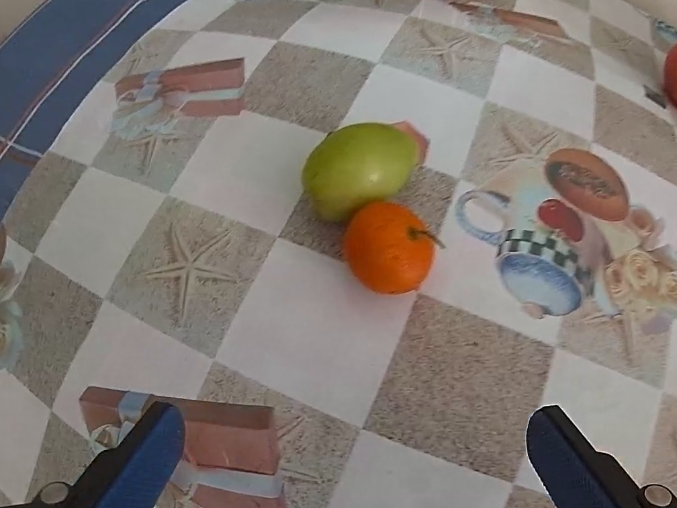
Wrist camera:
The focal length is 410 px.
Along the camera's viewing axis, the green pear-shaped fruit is 15.2 cm out.
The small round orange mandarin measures 3.6 cm across.
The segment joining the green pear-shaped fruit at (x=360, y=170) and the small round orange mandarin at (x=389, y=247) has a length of 3.3 cm.
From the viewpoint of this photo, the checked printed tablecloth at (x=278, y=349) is 16.1 cm away.
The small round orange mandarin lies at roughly 14.5 cm from the camera.
